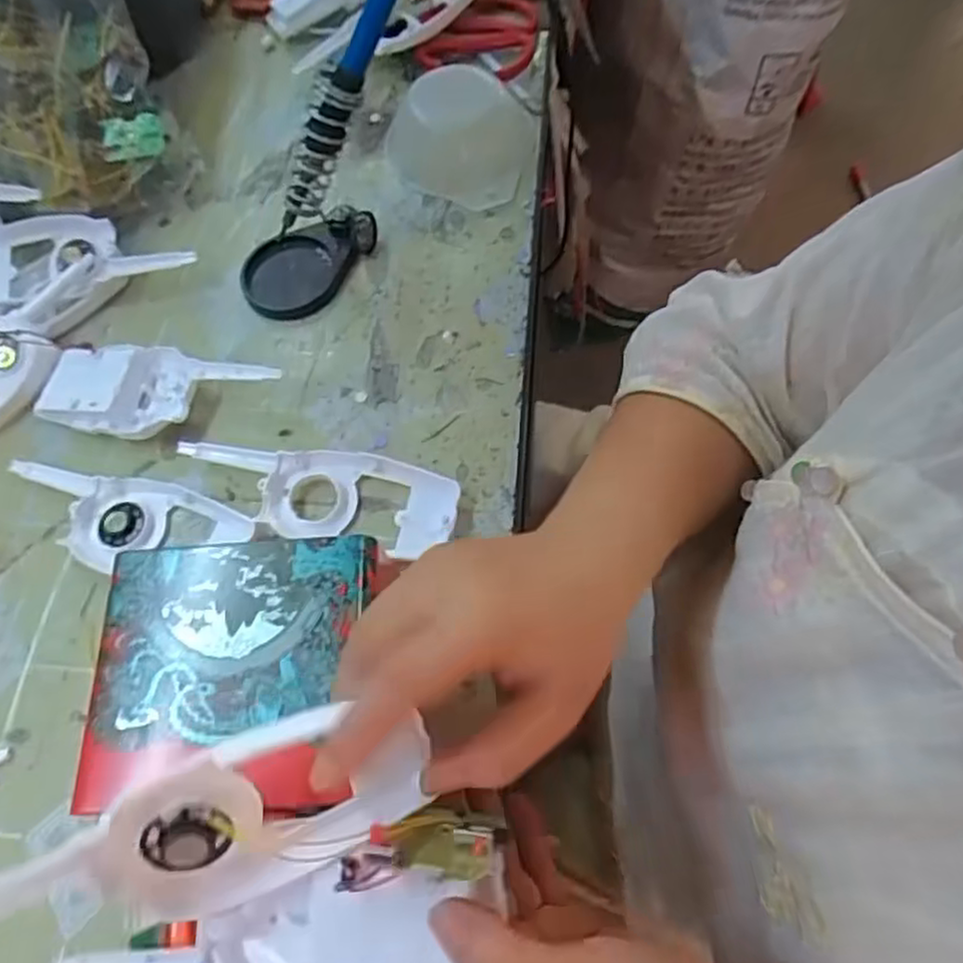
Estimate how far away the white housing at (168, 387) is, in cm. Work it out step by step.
Opposite edges: (55, 366), (279, 377)
True size ≈ 14.0 cm
Size in pixels = √((279 − 55)² + (377 − 366)²) = 224 px
Focal length ≈ 720 px
Distance = focal length × true size ÷ size in pixels = 720 × 14.0 ÷ 224 = 45.0 cm
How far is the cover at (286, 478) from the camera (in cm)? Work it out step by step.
Opposite edges: (178, 453), (458, 507)
True size ≈ 16.5 cm
Size in pixels = √((458 − 178)² + (507 − 453)²) = 285 px
Distance = focal length × true size ÷ size in pixels = 720 × 16.5 ÷ 285 = 41.7 cm
